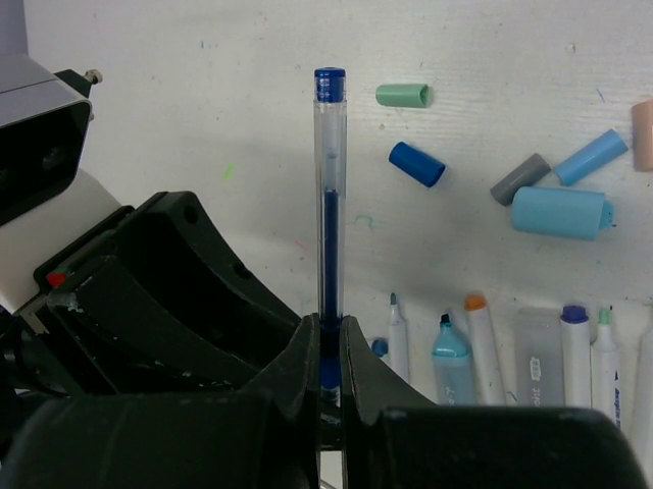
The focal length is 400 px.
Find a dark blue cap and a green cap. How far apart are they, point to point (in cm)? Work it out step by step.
Dark blue cap: at (422, 167), depth ≈ 23.4 cm
Green cap: at (391, 96), depth ≈ 24.3 cm
Gap in the image plane ≈ 4.8 cm
Depth gap = 24.3 − 23.4 = 0.9 cm
Total distance = √(gap in the image plane² + depth gap²) = √(4.8² + 0.9²) = 4.9 cm
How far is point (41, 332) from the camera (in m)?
0.126
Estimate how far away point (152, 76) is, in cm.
38.5
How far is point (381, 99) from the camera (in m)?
0.249
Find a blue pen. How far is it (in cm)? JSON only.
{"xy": [330, 106], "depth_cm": 10.3}
